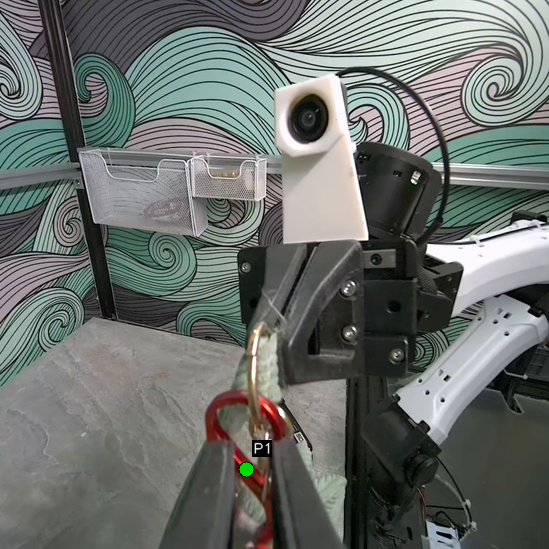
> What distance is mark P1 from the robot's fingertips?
1.1 cm
